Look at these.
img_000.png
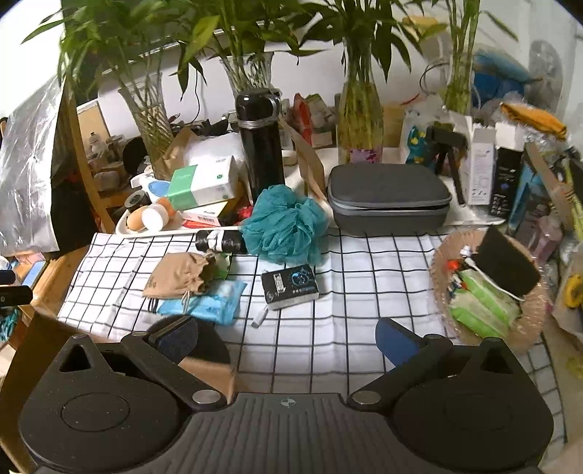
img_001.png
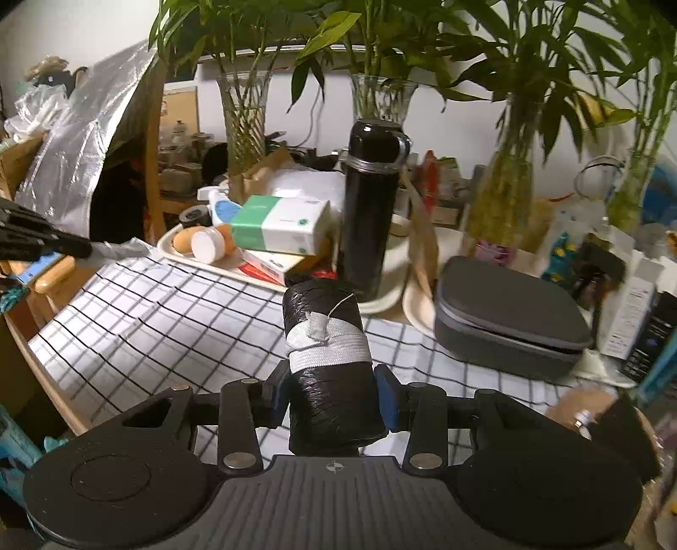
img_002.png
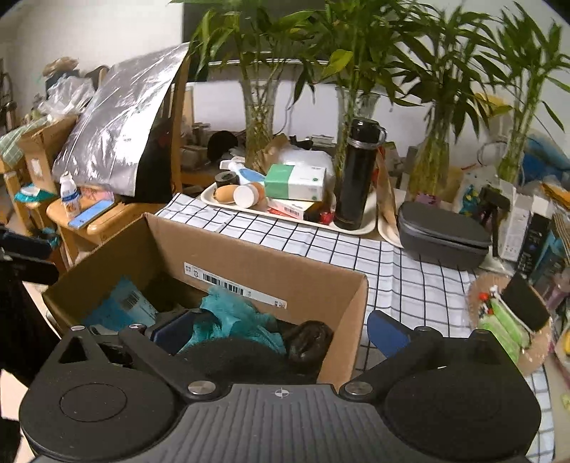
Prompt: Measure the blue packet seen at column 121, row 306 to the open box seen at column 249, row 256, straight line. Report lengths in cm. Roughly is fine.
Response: 16 cm

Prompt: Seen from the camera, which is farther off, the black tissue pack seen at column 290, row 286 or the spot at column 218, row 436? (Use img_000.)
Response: The black tissue pack seen at column 290, row 286

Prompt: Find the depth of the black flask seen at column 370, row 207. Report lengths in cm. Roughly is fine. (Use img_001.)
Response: 36 cm

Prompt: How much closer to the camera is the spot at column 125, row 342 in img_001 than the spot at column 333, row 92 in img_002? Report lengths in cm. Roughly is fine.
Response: 66 cm

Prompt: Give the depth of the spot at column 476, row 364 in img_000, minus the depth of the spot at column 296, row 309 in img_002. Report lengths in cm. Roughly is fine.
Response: -20 cm

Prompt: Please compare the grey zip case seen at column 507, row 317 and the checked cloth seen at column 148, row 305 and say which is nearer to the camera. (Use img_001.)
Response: The grey zip case

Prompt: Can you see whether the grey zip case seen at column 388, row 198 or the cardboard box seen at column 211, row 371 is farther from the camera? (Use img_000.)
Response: The grey zip case

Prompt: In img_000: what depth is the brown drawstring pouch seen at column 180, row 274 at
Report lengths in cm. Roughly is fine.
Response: 39 cm

